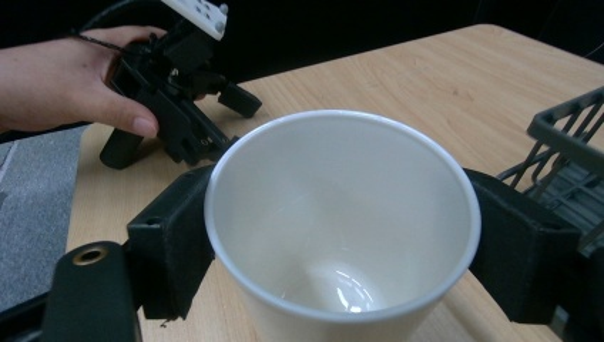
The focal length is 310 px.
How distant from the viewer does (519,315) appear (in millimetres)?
70

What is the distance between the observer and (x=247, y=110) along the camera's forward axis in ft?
1.072

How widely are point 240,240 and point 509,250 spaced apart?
75 mm

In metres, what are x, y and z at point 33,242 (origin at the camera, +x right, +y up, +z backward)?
(-0.863, -0.233, -0.990)

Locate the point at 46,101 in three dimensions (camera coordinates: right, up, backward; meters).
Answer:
(-0.169, 0.046, -0.203)

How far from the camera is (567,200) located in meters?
0.220

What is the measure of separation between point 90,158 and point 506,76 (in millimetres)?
474

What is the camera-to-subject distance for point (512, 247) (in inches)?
2.80

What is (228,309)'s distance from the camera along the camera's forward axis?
19.0 cm

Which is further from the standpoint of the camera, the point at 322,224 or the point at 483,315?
the point at 483,315

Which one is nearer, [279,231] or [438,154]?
[438,154]

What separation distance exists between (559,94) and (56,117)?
476 millimetres

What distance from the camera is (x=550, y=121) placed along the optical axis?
148 mm

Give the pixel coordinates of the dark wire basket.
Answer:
[569,134]

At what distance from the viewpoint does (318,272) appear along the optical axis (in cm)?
15.7

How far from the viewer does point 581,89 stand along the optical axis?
348 millimetres

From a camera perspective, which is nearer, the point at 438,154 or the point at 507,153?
the point at 438,154

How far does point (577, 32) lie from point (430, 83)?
1241 millimetres

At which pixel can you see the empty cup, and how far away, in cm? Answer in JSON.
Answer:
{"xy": [342, 220], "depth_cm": 14.3}
